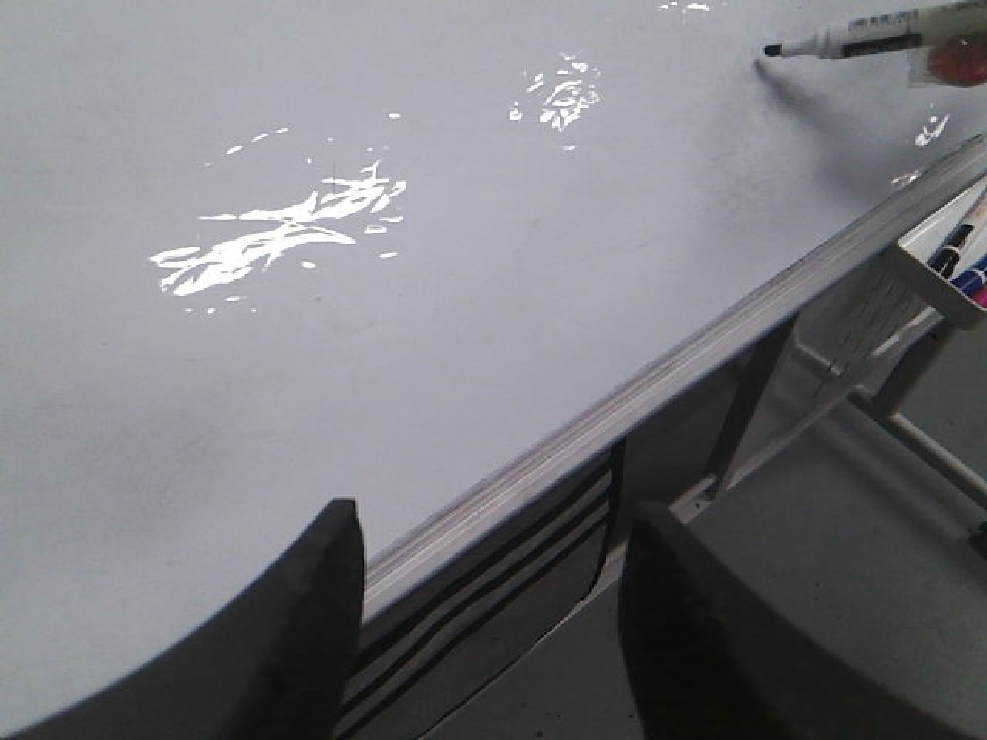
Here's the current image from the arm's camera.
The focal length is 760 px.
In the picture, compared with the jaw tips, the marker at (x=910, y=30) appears higher.
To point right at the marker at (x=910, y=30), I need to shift 16.2 cm to the right and 8.0 cm up.
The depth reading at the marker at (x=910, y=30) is 29.3 cm.
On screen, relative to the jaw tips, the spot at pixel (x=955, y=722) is lower.
